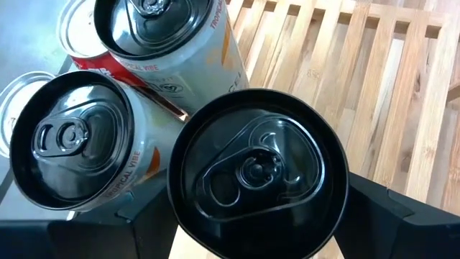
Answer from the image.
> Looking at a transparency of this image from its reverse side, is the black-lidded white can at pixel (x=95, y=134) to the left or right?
right
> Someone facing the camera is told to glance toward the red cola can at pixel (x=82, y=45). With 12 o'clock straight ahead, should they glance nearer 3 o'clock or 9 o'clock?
3 o'clock
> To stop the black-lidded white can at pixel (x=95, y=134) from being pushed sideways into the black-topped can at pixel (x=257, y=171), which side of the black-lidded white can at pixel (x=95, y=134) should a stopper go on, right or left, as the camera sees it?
right
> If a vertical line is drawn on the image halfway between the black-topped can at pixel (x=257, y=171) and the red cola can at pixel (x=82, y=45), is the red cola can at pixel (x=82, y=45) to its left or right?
left
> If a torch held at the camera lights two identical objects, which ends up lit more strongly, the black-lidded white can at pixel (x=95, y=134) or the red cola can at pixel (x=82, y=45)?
the black-lidded white can
